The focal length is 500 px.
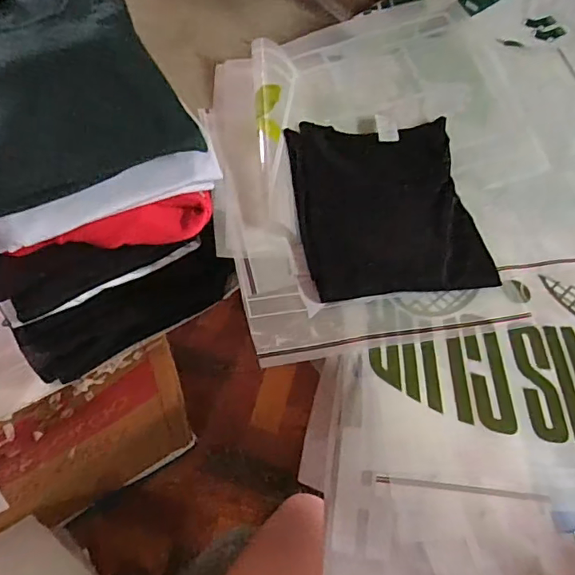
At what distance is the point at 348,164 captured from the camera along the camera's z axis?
58.8 cm

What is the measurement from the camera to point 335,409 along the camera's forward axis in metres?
0.438

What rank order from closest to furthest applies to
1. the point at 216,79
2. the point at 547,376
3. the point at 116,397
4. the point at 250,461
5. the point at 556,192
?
the point at 547,376, the point at 556,192, the point at 216,79, the point at 116,397, the point at 250,461

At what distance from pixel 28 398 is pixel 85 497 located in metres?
0.569

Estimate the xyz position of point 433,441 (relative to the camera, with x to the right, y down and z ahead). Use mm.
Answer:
(121, 128, 411)

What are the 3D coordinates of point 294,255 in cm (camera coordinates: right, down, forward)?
(0.7, -3.3, 51.2)

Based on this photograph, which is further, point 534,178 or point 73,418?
point 73,418

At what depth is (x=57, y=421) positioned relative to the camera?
669 millimetres

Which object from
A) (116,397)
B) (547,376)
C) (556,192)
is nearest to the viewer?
(547,376)

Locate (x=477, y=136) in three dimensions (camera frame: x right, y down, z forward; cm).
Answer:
(24.2, -19.2, 63.2)

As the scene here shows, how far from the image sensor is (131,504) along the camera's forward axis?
1.063 metres

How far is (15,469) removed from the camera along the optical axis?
70.3cm

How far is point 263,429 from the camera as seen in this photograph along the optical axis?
3.773 feet

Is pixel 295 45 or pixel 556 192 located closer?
pixel 556 192

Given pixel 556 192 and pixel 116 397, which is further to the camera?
pixel 116 397

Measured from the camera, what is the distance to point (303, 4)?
866 mm

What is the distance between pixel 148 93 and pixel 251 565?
514 millimetres

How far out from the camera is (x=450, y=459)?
406mm

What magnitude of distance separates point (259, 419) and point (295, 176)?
2.484ft

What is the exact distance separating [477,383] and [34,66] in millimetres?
473

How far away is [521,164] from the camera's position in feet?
2.040

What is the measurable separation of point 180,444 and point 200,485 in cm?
11.1

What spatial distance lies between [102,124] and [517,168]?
19.14 inches
